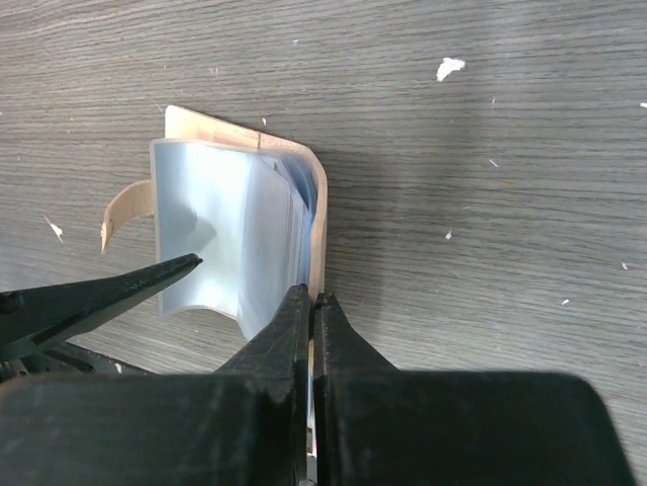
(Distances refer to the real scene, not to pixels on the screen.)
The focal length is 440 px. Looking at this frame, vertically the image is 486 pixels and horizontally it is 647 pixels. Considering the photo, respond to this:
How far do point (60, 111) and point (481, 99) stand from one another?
0.238 m

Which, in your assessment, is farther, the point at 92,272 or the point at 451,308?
the point at 92,272

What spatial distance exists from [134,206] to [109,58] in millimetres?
78

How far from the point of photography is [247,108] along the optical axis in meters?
0.199

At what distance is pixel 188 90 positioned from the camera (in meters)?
0.210

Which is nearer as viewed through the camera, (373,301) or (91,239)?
(373,301)

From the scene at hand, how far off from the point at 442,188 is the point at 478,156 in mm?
18

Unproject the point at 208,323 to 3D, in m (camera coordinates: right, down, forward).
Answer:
(-0.069, 0.048, 0.262)

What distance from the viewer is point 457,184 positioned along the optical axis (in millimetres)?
168

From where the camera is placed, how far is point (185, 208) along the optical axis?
212 millimetres

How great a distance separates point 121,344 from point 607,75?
0.320 meters

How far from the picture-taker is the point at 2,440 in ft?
0.101

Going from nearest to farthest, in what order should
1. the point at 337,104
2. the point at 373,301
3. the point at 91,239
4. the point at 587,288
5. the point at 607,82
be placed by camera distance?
the point at 607,82 → the point at 587,288 → the point at 337,104 → the point at 373,301 → the point at 91,239

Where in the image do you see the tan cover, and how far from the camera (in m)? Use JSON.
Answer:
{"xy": [318, 217], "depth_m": 0.139}

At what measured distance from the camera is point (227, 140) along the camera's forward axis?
0.675ft

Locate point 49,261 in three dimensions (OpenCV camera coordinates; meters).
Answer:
(-0.204, 0.014, 0.322)

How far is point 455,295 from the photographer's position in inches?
7.21

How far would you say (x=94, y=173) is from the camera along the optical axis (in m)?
0.263
